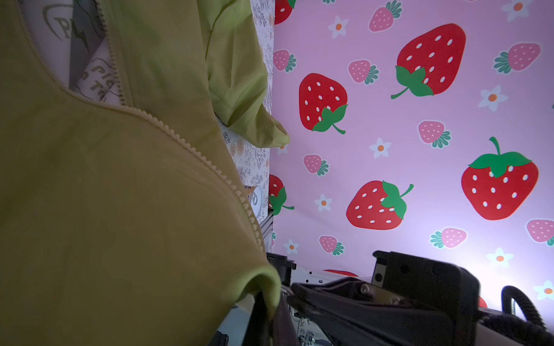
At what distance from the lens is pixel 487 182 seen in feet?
1.984

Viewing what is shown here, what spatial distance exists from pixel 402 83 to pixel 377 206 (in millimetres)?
364

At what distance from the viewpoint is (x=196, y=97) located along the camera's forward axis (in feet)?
0.702

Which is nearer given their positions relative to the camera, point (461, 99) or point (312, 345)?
point (312, 345)

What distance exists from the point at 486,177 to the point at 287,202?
59.4 cm

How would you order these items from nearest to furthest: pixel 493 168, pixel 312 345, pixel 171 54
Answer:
pixel 171 54 < pixel 312 345 < pixel 493 168

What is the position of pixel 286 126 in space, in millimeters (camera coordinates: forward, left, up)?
(757, -33, 155)

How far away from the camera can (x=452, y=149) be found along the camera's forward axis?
620 mm

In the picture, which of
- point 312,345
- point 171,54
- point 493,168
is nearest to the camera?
point 171,54

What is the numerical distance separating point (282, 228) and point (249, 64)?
1.955ft

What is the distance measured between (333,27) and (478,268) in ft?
2.724

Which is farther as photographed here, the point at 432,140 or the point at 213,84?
the point at 432,140

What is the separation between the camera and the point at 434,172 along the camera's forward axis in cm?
63.9

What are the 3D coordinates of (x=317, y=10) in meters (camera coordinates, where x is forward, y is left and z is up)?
(0.686, -0.128, 0.482)

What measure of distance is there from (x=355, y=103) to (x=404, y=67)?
15.6cm

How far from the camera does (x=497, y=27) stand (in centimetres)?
57.0

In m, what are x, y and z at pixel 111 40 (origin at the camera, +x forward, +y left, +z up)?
(0.166, 0.132, 0.099)

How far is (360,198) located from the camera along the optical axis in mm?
709

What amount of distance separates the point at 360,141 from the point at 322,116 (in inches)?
5.80

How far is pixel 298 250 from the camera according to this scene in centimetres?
79.7

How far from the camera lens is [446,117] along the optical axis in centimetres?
61.7

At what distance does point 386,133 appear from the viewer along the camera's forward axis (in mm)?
667
